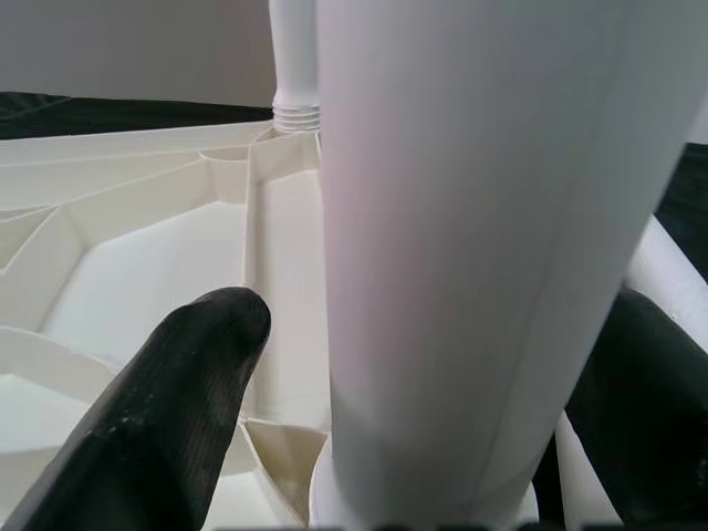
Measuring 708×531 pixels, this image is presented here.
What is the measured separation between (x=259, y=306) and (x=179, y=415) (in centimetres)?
3.1

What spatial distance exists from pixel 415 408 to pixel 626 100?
0.05 metres

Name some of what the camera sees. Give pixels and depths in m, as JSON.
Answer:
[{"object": "table leg", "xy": [465, 245], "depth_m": 0.053}]

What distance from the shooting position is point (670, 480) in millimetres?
60

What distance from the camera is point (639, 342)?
0.07 meters

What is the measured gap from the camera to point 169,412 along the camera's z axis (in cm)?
6.0

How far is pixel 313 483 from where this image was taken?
0.324 feet

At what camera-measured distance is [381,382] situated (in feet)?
0.21

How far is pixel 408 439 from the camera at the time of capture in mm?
69

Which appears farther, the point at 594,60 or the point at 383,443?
the point at 383,443

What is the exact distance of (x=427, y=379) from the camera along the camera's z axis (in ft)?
0.20

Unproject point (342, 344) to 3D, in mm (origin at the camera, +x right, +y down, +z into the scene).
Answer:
(-2, 13, 68)

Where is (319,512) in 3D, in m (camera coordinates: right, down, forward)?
(-0.008, 0.054, 0.094)

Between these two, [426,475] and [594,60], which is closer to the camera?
[594,60]

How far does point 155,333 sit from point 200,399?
0.62 inches

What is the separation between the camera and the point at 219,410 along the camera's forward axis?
6.9 cm

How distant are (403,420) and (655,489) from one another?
36 millimetres
